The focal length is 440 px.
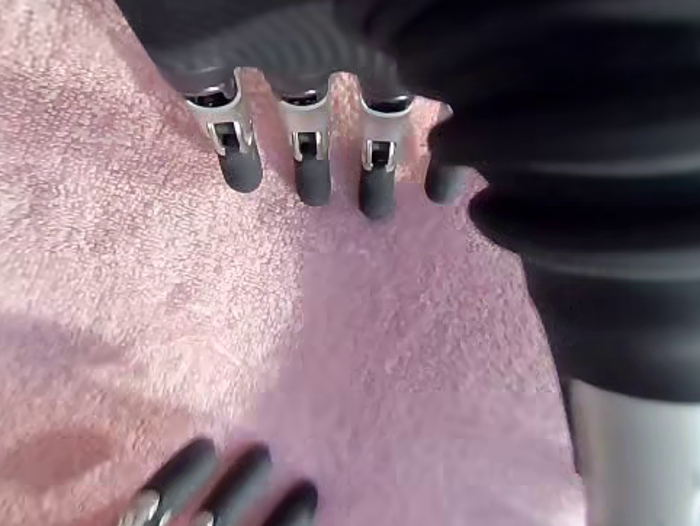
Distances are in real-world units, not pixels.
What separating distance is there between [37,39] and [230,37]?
114 mm

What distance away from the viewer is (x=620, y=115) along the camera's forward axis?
45mm

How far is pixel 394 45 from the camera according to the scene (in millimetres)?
60

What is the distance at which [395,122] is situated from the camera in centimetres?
13.6

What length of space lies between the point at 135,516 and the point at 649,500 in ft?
0.548

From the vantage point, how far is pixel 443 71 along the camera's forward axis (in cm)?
5.7

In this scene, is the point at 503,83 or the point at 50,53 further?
the point at 50,53

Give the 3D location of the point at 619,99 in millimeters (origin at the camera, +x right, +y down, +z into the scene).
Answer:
(28, -17, 45)

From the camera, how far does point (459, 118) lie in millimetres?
60

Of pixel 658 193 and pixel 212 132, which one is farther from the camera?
pixel 212 132

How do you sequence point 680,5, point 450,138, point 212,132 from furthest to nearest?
1. point 212,132
2. point 450,138
3. point 680,5

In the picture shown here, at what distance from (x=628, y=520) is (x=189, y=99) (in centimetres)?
14.3

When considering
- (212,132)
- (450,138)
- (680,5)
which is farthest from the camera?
(212,132)

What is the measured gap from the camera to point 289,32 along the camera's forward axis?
0.246 ft

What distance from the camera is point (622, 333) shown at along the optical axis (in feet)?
0.175

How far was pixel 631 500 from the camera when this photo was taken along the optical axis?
0.065m

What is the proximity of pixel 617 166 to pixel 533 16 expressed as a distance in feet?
0.060

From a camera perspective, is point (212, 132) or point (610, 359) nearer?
point (610, 359)

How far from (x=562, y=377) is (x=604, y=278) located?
0.020m

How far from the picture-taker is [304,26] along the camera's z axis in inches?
2.85

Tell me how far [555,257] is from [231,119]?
4.42 inches

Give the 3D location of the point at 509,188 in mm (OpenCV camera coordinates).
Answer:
(22, -10, 60)

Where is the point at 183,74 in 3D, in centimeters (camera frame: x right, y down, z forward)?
(-3.9, -4.4, 10.2)
